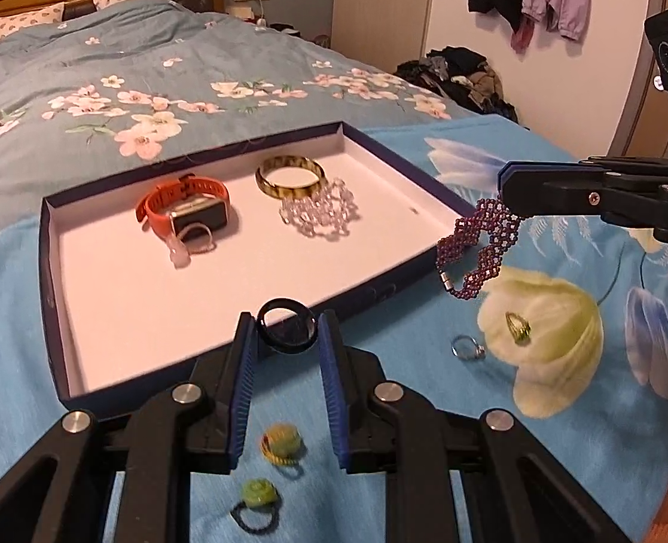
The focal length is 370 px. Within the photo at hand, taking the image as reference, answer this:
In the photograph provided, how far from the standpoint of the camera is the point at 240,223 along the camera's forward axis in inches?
10.73

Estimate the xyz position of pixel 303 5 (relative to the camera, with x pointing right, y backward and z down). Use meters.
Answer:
(-0.157, -2.074, -1.842)

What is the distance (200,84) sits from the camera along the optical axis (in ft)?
2.549

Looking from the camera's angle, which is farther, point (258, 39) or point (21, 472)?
point (258, 39)

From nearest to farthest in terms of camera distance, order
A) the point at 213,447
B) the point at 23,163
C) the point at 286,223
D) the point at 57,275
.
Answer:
the point at 213,447 < the point at 57,275 < the point at 286,223 < the point at 23,163

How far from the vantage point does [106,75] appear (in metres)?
0.704

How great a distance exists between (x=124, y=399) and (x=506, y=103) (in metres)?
1.827

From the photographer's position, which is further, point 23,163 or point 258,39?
point 258,39

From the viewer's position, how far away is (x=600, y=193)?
0.377 ft

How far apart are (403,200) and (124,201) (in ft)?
0.798

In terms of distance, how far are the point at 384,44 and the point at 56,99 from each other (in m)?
2.029

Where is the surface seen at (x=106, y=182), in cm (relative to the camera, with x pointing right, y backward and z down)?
(-18.2, -25.0, -6.9)

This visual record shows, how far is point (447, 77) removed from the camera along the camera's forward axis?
58.55 inches

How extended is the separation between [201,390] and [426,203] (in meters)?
0.273

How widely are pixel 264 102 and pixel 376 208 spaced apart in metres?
0.505

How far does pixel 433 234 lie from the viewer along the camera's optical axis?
0.295 m

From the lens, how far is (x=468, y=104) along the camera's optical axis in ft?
4.704

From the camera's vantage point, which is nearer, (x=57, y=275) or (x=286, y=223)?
(x=57, y=275)

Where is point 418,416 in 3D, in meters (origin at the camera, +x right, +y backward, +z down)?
(0.019, -0.076, 0.032)

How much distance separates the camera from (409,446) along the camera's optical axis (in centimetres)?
6.8

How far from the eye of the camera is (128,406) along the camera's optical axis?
0.499ft

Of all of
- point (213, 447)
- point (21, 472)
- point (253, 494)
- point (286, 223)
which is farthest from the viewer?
point (286, 223)

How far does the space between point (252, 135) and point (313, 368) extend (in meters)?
0.425
